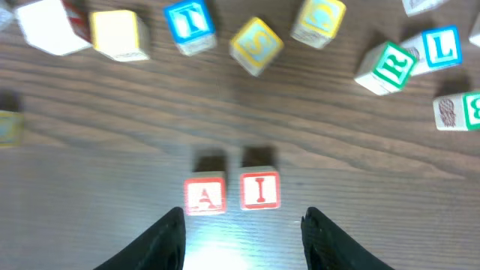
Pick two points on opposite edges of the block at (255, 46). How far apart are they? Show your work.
Real span ≈ 3.4 cm
Edges: (239, 32), (271, 61)
Span in pixels = √((271 − 239)² + (61 − 32)²) = 43 px
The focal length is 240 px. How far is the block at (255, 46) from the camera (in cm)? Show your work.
Distance = focal length × real span ÷ span in pixels = 240 × 3.4 ÷ 43 = 19.0 cm
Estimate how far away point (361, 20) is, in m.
0.224
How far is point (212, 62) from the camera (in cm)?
21.9
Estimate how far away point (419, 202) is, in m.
0.232
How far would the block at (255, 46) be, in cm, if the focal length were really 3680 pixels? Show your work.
Distance = focal length × real span ÷ span in pixels = 3680 × 3.4 ÷ 43 = 291.0 cm
